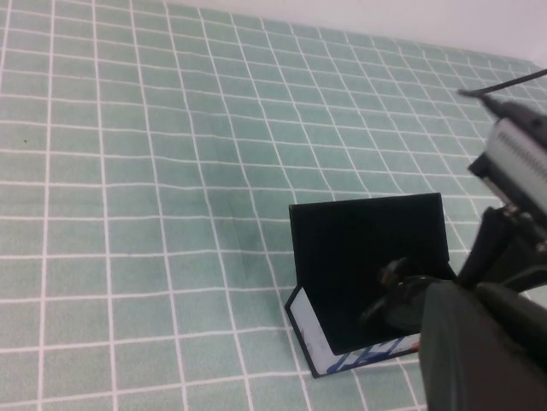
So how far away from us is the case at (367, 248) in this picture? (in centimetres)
around 43.3 cm
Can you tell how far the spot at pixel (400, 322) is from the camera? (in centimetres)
around 41.9 cm
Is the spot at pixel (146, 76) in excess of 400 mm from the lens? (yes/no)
yes
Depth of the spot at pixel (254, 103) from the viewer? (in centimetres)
around 64.6 cm
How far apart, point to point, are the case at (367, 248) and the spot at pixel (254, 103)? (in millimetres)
around 290 mm
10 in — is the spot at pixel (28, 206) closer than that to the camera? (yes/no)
no
